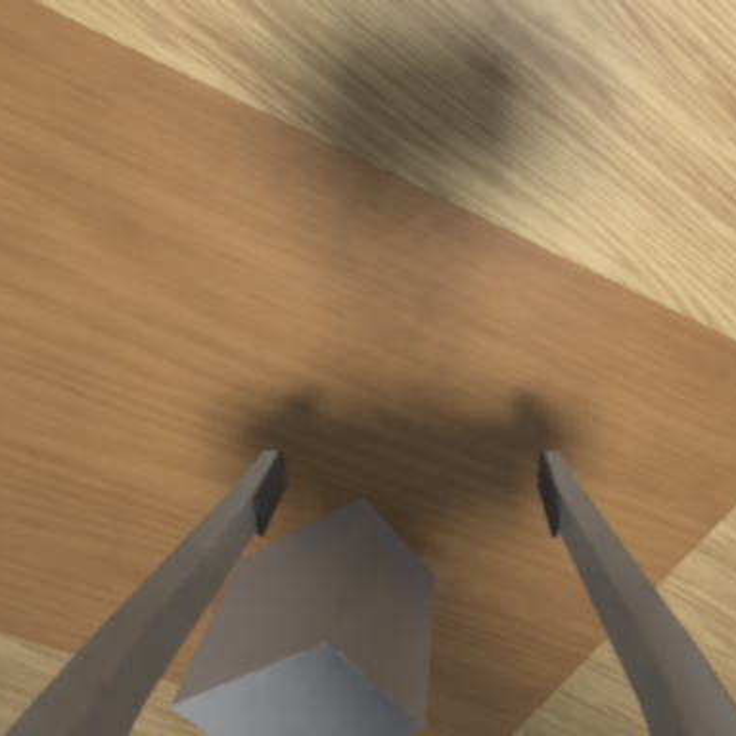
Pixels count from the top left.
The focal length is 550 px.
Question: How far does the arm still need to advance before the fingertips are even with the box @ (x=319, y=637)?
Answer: 1.5 centimeters.

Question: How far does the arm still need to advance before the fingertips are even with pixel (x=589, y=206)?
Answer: 7.4 centimeters.

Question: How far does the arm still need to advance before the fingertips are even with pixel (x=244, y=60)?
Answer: 7.3 centimeters.

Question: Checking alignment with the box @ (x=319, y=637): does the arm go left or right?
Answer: Left.

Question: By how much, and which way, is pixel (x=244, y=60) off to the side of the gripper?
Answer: Left 6.3 centimeters.

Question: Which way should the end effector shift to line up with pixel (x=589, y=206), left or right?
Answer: Right.

